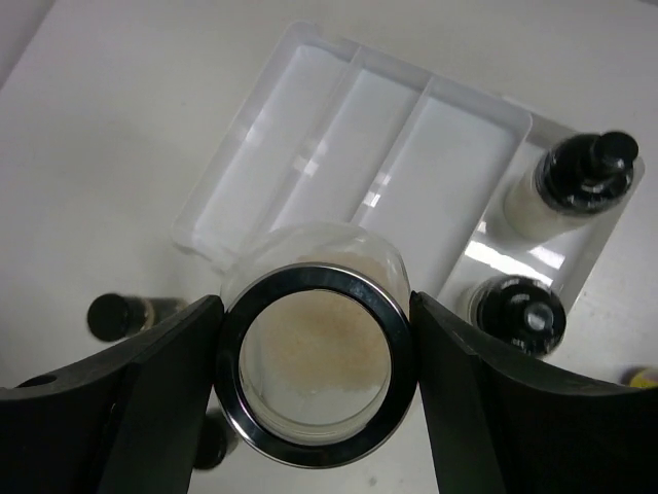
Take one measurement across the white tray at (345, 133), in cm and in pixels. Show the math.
Actual span ≈ 38.7 cm
Opposite edges: (228, 133), (588, 272)
Apparent span = √((588 - 228)² + (272 - 133)²) = 386 px
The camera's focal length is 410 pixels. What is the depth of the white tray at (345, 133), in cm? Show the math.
Distance = focal length · actual span / apparent span = 410 · 38.7 / 386 = 41.1 cm
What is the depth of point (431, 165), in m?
0.408
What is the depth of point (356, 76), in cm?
43.5
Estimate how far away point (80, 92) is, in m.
0.499
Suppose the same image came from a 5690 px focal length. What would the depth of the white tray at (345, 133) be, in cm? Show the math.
Distance = focal length · actual span / apparent span = 5690 · 38.7 / 386 = 570.5 cm
